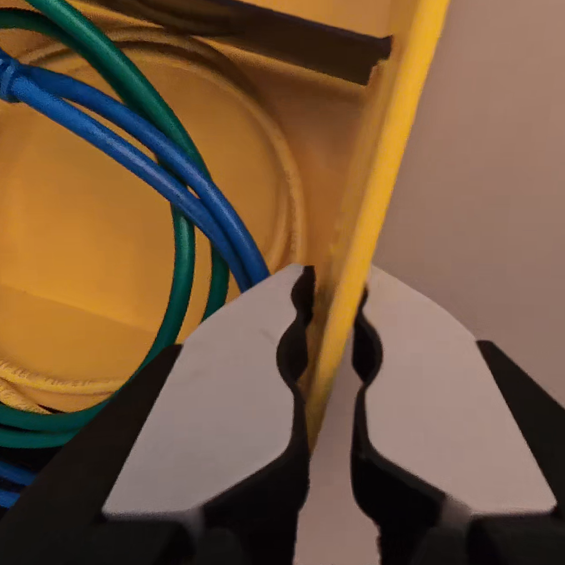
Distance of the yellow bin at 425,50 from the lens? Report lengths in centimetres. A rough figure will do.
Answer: I'd estimate 8 cm.
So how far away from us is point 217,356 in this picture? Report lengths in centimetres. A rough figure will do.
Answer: I'd estimate 9 cm.
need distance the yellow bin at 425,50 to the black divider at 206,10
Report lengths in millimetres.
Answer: Somewhere around 68 mm.
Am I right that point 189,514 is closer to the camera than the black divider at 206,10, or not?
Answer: yes
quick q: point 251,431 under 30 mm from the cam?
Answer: no
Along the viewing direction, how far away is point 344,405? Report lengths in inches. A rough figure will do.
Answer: I'd estimate 9 in.
